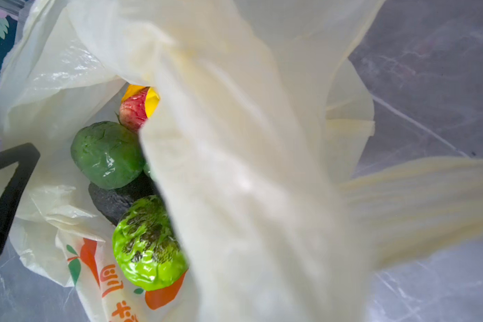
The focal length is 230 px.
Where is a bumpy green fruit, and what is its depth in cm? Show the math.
Pixel: (107, 155)
Opposite edges: (97, 123), (117, 188)
Apparent size = √((117 - 97)² + (188 - 123)²) = 68 px
Real size ≈ 5.6 cm
Depth = focal length · real size / apparent size = 230 · 5.6 / 68 = 18.9 cm
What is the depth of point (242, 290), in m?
0.096
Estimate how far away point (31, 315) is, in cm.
37.0
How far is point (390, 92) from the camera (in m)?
0.177
